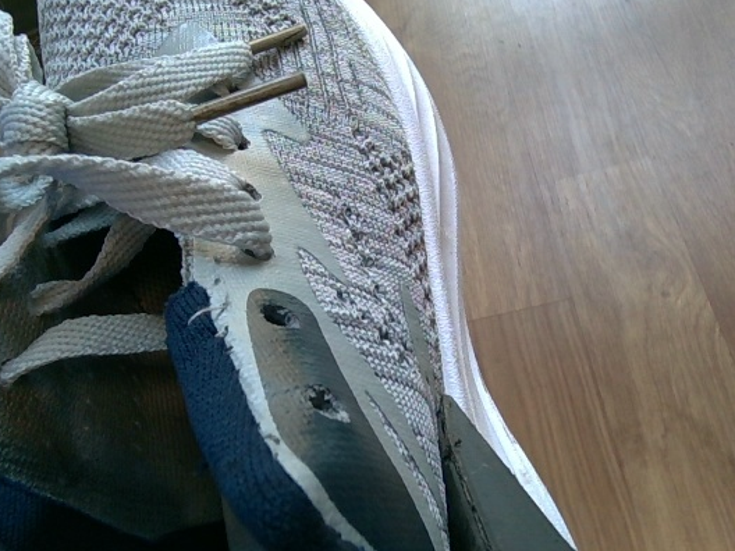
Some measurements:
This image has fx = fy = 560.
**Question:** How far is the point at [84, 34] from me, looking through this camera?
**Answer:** 13.2 cm.

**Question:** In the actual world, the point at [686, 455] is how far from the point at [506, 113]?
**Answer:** 40.6 cm.

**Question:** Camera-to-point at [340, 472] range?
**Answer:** 6.4 cm.

